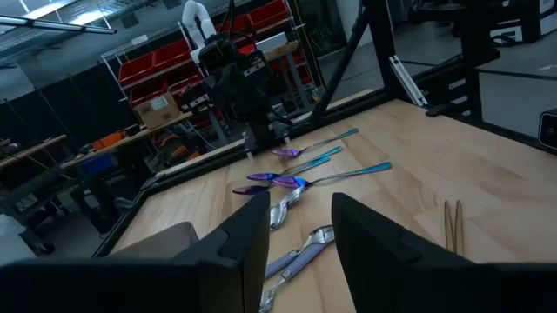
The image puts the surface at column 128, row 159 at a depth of 2.887 m.
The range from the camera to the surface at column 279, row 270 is 0.351 m.
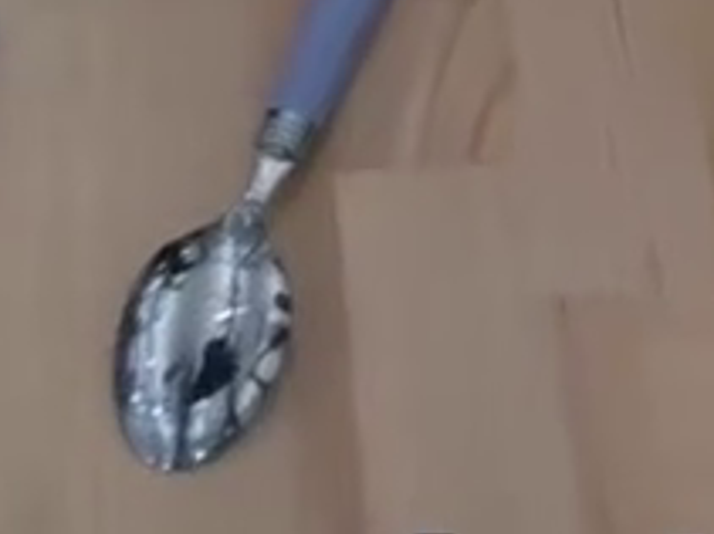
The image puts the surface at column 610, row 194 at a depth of 0.266 m.
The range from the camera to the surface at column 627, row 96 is 0.277 m.
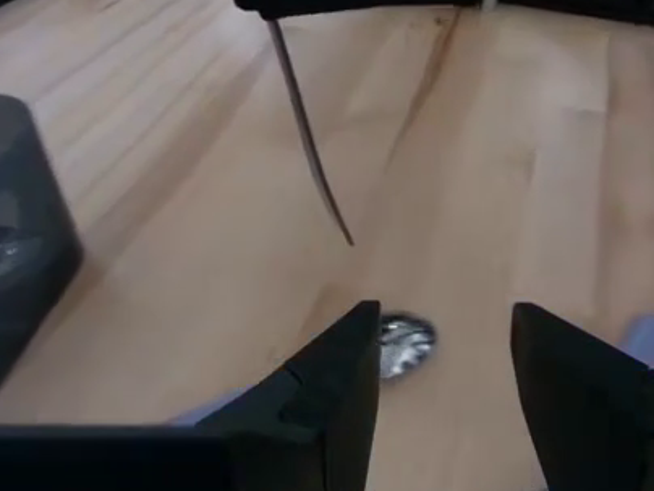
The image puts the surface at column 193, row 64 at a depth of 0.430 m.
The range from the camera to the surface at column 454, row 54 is 0.425 m.
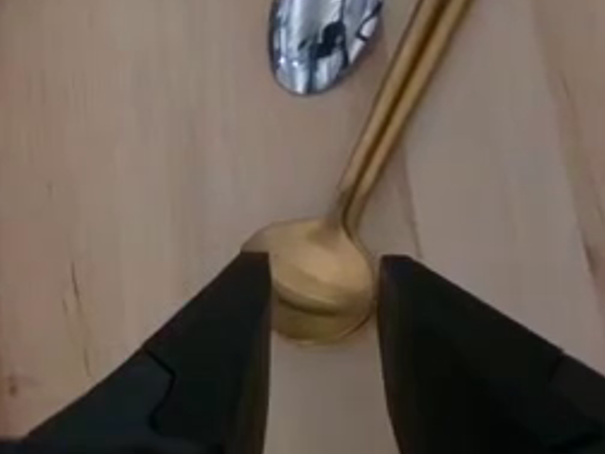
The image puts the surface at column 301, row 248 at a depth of 0.221 m.
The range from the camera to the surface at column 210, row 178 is 0.247 m.
